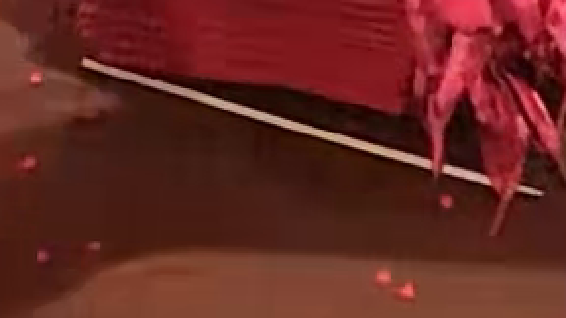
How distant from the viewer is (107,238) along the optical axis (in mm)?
432

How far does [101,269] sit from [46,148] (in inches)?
2.34

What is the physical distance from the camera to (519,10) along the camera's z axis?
15.12 inches

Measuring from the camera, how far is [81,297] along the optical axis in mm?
418

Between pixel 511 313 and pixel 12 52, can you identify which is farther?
pixel 12 52

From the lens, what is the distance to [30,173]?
44.5 centimetres

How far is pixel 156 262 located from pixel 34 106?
90 millimetres

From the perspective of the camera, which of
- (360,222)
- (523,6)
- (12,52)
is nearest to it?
(523,6)

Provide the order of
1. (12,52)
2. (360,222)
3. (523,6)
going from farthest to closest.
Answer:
(12,52) > (360,222) > (523,6)

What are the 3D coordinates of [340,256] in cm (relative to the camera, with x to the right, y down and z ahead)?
(2.2, 3.7, 41.9)

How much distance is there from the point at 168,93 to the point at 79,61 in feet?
0.13

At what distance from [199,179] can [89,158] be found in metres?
0.05

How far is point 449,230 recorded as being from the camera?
41.6 cm

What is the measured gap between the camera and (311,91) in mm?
443

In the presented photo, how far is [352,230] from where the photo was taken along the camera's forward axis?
422mm

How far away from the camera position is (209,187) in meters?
0.44

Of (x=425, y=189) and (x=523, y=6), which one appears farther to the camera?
(x=425, y=189)

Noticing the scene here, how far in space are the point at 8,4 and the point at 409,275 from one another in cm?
20.7

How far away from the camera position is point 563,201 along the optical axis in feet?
1.36

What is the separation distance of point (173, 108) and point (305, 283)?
0.315 ft

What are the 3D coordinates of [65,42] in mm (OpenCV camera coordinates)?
(-90, -49, 467)

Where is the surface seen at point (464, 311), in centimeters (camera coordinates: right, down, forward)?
(6.7, 5.6, 40.2)

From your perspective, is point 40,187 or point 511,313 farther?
point 40,187
